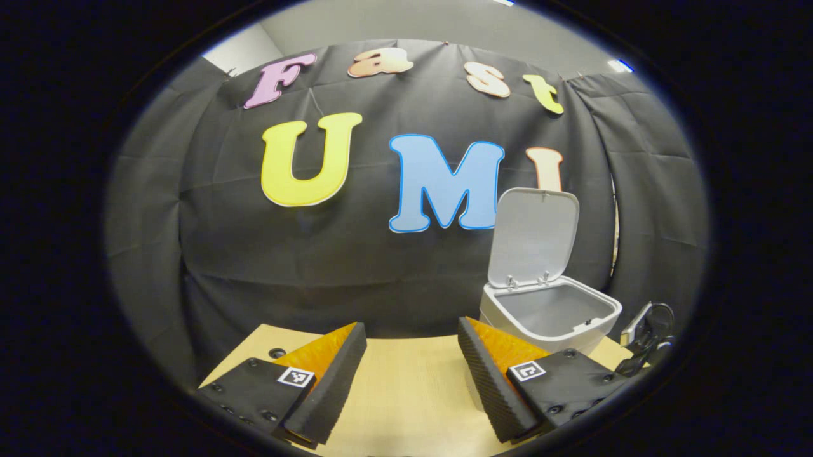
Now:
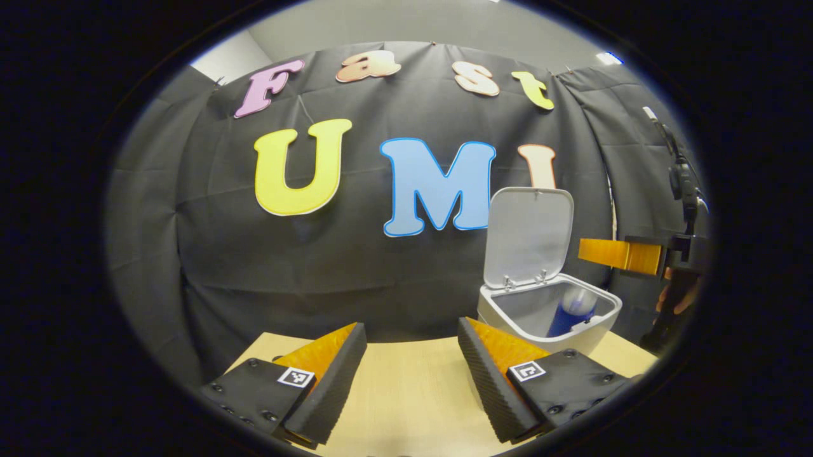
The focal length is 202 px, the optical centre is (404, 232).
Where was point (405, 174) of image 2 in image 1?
[413, 170]
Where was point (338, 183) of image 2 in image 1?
[345, 176]
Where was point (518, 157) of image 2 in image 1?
[526, 159]
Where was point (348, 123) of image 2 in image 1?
[358, 117]
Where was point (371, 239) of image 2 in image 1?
[375, 234]
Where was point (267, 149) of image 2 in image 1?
[275, 139]
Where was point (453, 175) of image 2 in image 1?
[461, 173]
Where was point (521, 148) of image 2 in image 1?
[529, 151]
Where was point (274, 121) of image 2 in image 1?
[284, 113]
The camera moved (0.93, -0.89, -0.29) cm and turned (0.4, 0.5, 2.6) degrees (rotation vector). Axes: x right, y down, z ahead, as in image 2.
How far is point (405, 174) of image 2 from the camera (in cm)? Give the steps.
In image 1: (413, 170)
Lens distortion: too large to triangulate
Depth ~ 58.4 cm
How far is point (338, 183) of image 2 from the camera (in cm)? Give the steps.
In image 1: (345, 176)
Lens distortion: too large to triangulate
Depth ~ 57.5 cm
